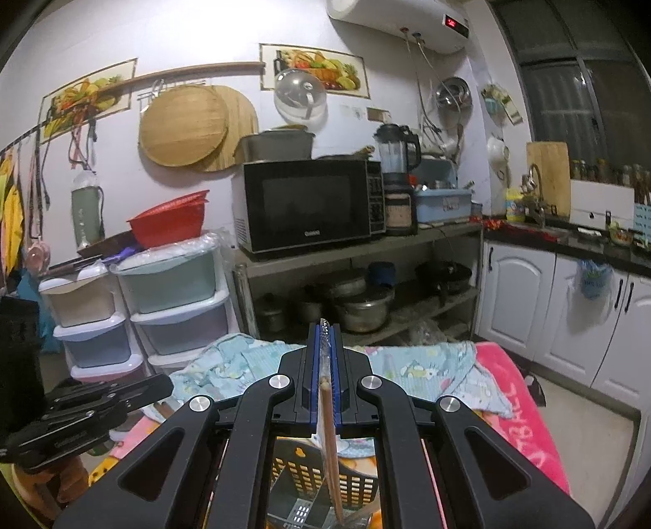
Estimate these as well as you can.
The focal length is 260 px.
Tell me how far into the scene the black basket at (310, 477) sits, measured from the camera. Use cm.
21.6 centimeters

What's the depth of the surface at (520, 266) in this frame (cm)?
97.0 centimeters

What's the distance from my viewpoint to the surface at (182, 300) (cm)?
65.8 centimeters

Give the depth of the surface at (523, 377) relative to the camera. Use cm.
93.9 centimeters

